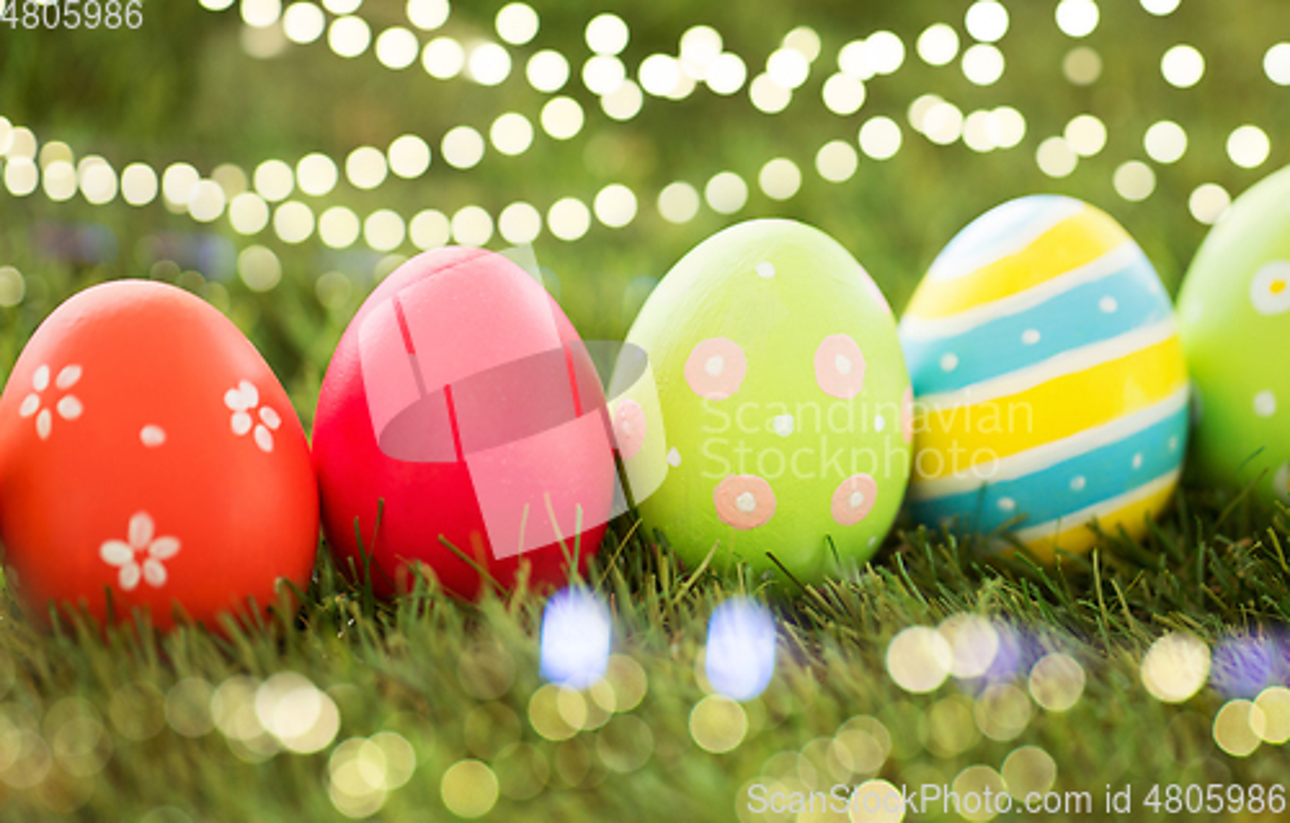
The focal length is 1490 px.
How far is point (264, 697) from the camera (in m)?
0.201
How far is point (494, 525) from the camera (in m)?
0.218
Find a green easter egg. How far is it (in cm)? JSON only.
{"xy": [770, 403], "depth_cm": 22.3}
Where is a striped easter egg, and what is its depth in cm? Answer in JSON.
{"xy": [1043, 380], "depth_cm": 23.8}
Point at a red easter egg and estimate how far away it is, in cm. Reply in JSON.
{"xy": [463, 429], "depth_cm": 21.5}
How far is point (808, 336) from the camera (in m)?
0.223
